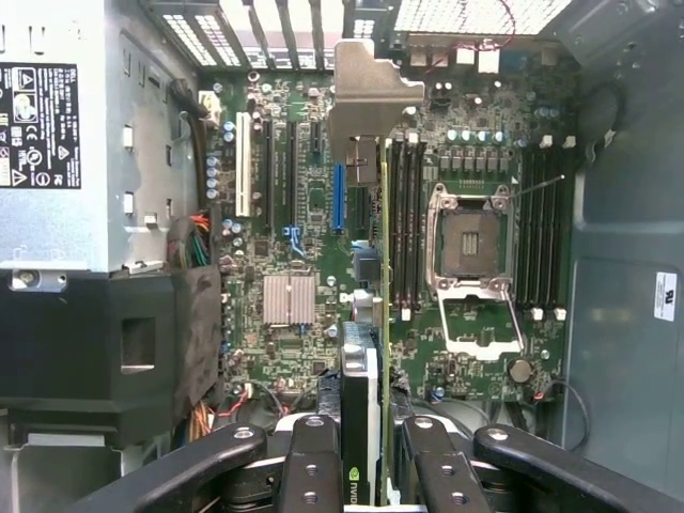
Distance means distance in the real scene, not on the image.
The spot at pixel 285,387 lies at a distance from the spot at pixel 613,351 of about 26.7 centimeters.
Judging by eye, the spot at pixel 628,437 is 29.2 centimeters from the camera.
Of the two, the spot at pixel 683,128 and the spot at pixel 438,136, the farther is the spot at pixel 438,136.
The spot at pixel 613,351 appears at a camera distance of 31.3 centimeters.
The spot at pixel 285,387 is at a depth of 37.8 centimeters.
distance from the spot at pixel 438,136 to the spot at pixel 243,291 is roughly 21.8 centimeters
